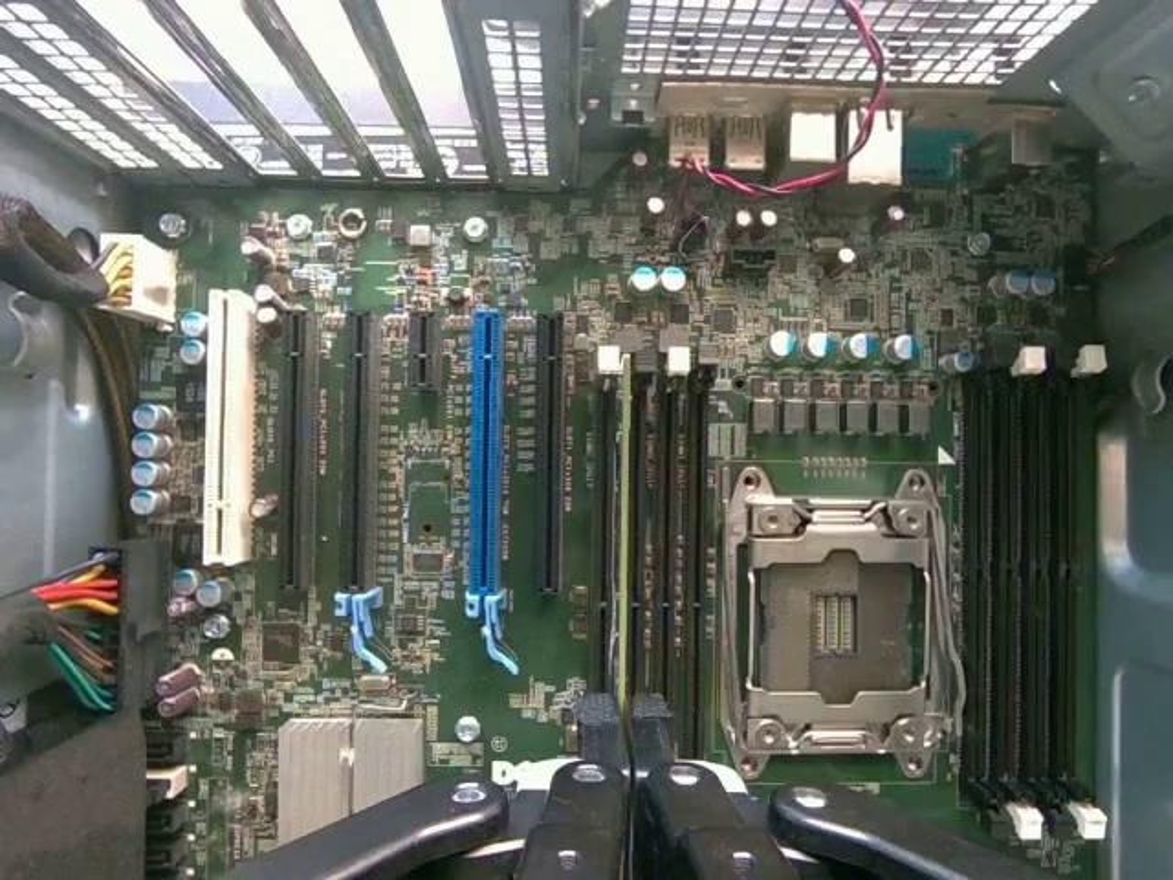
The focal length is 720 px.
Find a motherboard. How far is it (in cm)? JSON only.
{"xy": [686, 440], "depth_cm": 24.0}
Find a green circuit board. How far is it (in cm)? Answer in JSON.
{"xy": [556, 255], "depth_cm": 24.3}
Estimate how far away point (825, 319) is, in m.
0.245
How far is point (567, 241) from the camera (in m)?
0.243
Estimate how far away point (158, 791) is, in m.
0.223
